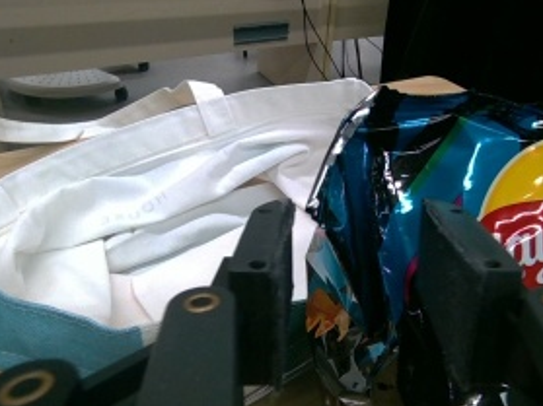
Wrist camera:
[request] the depth at the tote bag at (x=123, y=199)?
[reply] Roughly 33.3 cm.
[request] the depth at the chip bag at (x=526, y=210)?
[reply] Roughly 11.1 cm.
[request] the depth at the point at (x=41, y=203)?
[reply] Roughly 29.4 cm.
[request] the depth at the point at (x=263, y=117)?
[reply] Roughly 35.5 cm.
[request] the depth at the point at (x=215, y=119)?
[reply] Roughly 35.4 cm.
